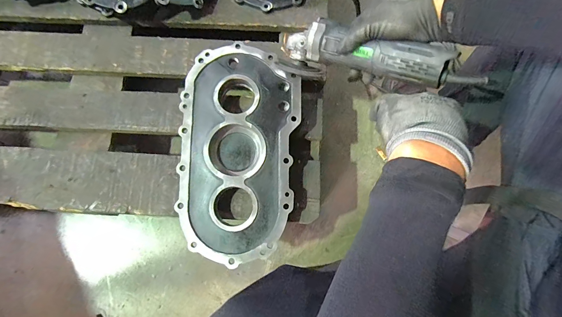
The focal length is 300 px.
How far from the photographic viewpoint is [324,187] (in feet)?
2.372

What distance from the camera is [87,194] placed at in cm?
57.7

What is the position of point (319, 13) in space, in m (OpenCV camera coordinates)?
(0.084, -0.321, 0.658)

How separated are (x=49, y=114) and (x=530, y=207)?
835 millimetres

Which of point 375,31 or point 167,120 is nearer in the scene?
point 375,31

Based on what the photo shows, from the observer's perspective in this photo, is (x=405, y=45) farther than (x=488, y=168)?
No

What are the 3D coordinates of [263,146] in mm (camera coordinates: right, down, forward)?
(-34, -22, 565)

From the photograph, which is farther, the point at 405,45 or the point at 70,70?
the point at 70,70

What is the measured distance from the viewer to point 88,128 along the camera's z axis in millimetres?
605

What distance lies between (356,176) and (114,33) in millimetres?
643

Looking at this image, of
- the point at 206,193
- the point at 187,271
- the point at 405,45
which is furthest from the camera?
the point at 187,271

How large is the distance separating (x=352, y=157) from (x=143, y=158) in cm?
48.1

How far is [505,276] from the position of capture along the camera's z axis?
310 mm

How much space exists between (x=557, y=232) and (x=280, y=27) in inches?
22.98

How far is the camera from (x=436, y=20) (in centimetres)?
39.2

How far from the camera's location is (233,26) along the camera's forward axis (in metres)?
0.664

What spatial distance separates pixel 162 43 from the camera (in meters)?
0.647

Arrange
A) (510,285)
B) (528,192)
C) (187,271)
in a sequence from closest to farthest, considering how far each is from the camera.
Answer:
(510,285) → (528,192) → (187,271)

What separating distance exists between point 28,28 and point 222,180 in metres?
0.585

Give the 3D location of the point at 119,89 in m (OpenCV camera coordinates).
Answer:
(-0.353, -0.150, 0.649)

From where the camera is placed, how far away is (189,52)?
0.639 metres

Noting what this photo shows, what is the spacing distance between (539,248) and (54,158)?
30.79 inches

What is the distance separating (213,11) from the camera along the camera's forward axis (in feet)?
2.150
